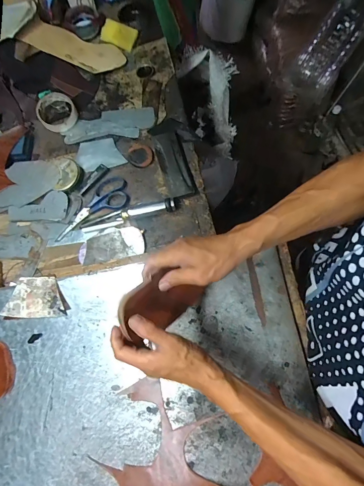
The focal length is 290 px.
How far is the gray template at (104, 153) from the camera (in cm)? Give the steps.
Opposite edges: (76, 161), (121, 153)
Physical size ≈ 9.9 cm
Size in the image = √((121 - 76)² + (161 - 153)²) = 46 px
Distance from the camera = focal length · physical size / size in the image = 290 · 9.9 / 46 = 62.4 cm
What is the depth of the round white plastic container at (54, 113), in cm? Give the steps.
Opposite edges: (42, 96), (70, 129)
Physical size ≈ 10.1 cm
Size in the image = √((70 - 42)² + (129 - 96)²) = 43 px
Distance from the camera = focal length · physical size / size in the image = 290 · 10.1 / 43 = 68.1 cm
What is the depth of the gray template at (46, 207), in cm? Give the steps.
Opposite edges: (8, 208), (68, 208)
Physical size ≈ 12.4 cm
Size in the image = 68 - 8 = 60 px
Distance from the camera = focal length · physical size / size in the image = 290 · 12.4 / 60 = 59.9 cm
